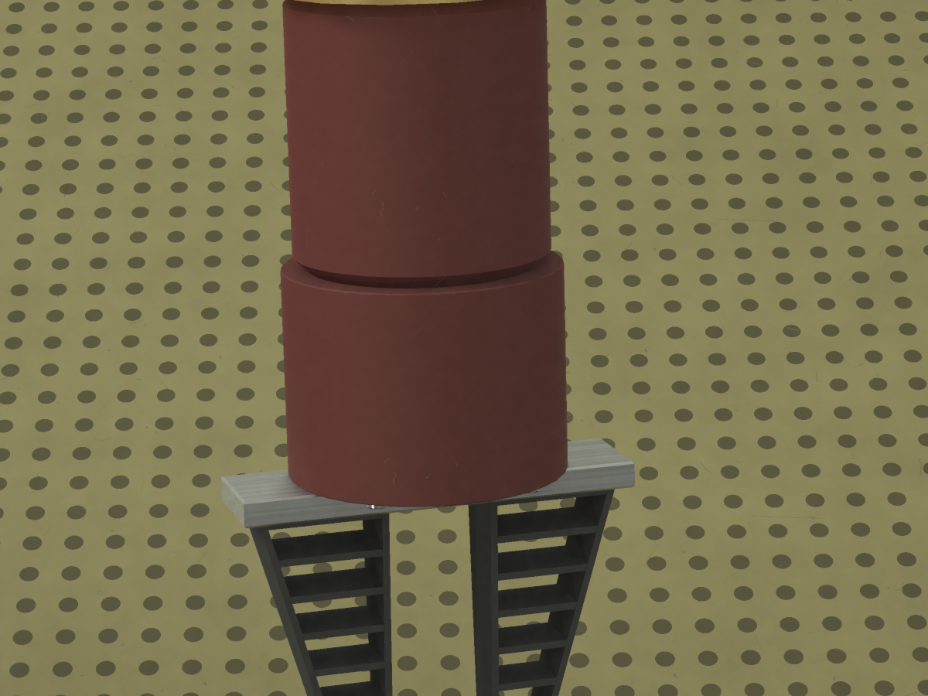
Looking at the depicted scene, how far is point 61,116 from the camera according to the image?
265.1 centimetres

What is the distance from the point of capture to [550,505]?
233.5cm

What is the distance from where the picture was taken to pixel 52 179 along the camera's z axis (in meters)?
2.59

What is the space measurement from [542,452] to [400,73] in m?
0.09

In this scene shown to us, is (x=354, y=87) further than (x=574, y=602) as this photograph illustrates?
No

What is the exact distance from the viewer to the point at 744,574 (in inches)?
90.04

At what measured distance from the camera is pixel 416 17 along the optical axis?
2.183ft

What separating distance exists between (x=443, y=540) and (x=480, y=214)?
164.1 centimetres

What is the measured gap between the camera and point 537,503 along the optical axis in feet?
7.67

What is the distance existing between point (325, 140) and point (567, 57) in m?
2.04

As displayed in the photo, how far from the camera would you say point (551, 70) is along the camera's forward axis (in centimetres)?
269.4

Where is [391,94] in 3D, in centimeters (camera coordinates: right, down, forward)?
(-1.5, -5.2, 66.9)

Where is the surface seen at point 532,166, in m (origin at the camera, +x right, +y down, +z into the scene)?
(0.014, -0.038, 0.686)

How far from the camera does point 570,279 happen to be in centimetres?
250.9

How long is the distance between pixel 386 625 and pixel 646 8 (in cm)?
207.7

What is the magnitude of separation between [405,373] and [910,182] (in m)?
1.95

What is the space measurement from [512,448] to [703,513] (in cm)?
165.0

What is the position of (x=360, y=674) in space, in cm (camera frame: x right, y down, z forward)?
(-7.1, 22.4, 222.0)

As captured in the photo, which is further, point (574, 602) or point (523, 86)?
point (574, 602)

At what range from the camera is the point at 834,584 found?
2.28 metres
